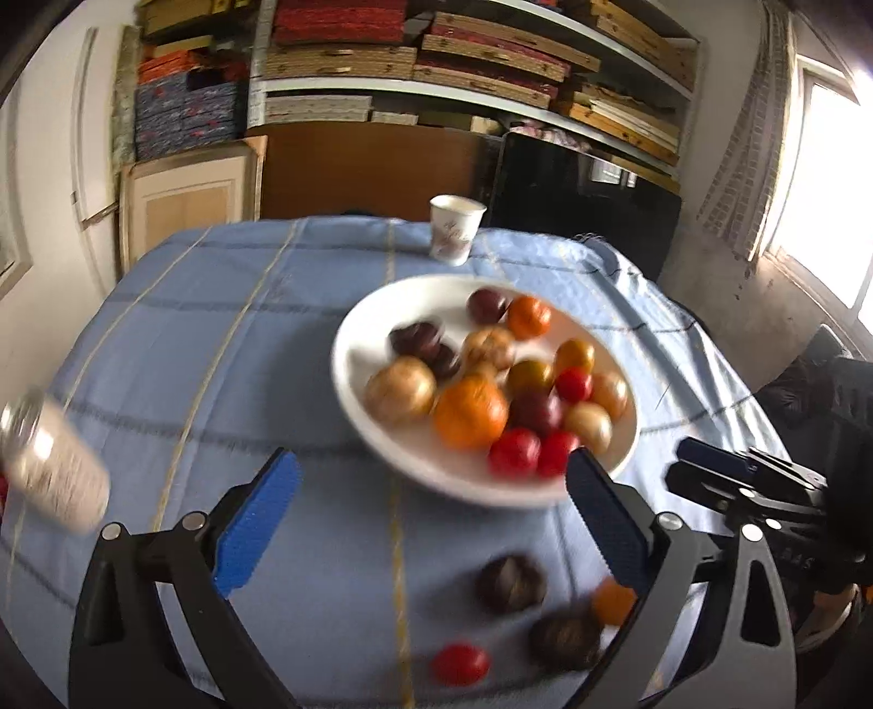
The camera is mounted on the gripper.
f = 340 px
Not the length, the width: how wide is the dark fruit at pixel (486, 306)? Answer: Approximately 3.8 cm
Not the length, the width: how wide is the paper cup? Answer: Approximately 6.2 cm
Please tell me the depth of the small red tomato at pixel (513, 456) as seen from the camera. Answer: Approximately 19.3 cm
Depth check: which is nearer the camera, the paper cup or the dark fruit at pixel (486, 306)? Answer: The dark fruit
